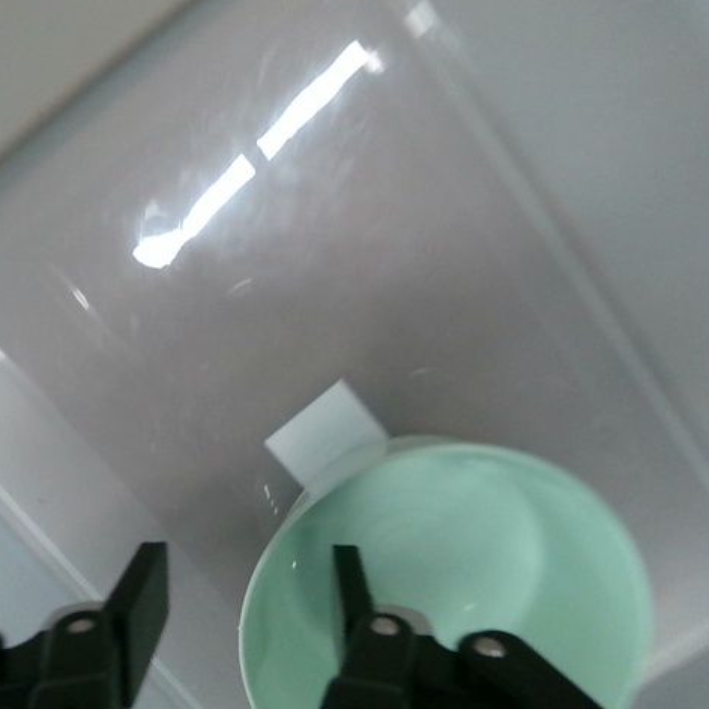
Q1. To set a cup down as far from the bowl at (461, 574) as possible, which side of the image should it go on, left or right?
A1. left

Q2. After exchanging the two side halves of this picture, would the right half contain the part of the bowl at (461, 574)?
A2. no

